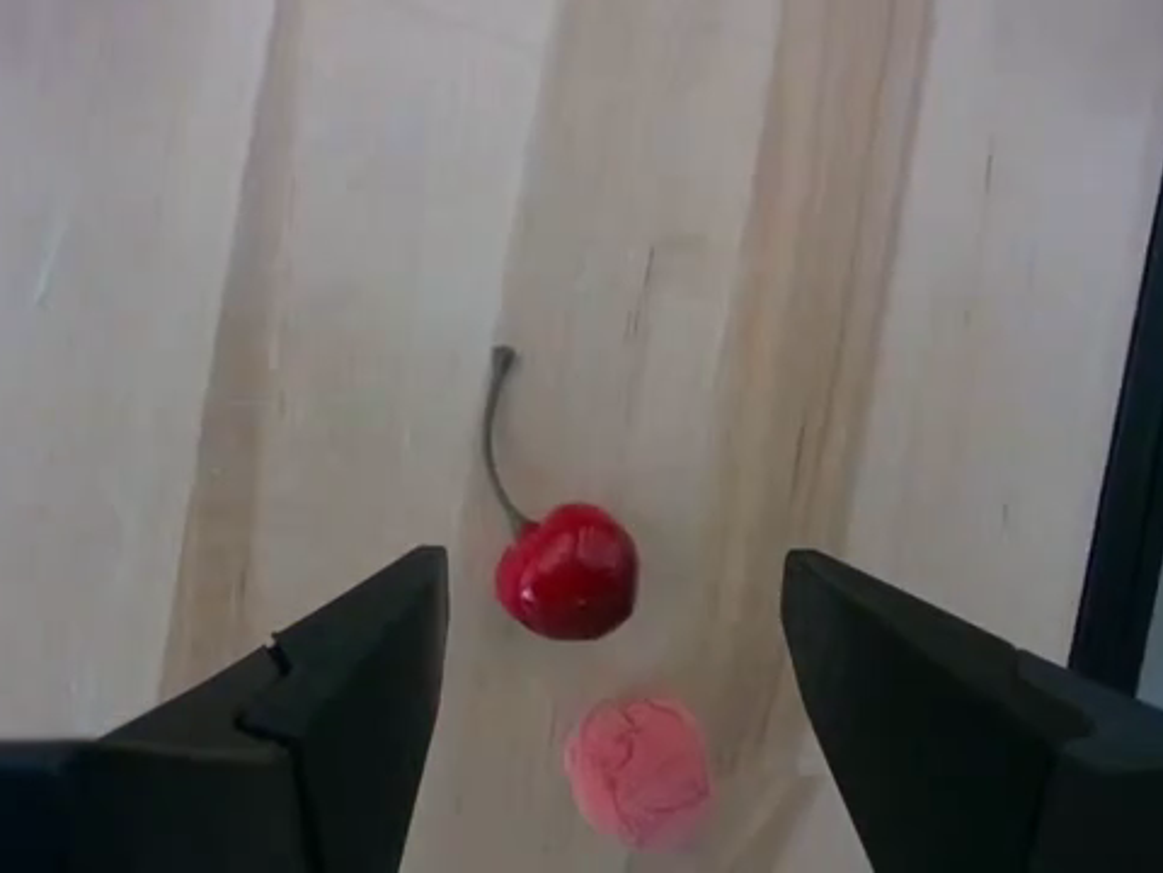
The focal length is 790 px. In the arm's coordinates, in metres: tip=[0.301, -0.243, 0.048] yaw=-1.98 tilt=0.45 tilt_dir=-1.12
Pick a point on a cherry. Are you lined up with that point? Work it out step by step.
Cherry: pixel (570, 558)
Where the gripper would land: (583, 565)
Gap right in the picture ≈ -0.002 m
Gap up in the picture ≈ 0.000 m
Picture right, in the arm's axes = (cos(yaw), sin(yaw)) = (cos(-1.98), sin(-1.98)) = (-0.398, -0.917)
Picture up, in the arm's axes = (-sin(yaw), cos(yaw)) = (0.917, -0.398)
Move = gap right × picture right + gap up × picture up = -0.002 × (-0.398, -0.917) + 0.000 × (0.917, -0.398) = (0.001, 0.002) m
Target = tip + move = (0.301, -0.243) + (0.001, 0.002) = (0.302, -0.241) m
Distance to move = √(0.001² + 0.002²) = 0.002 m
Lined up (within 0.02 m)? 0.002 < 0.02, so yes
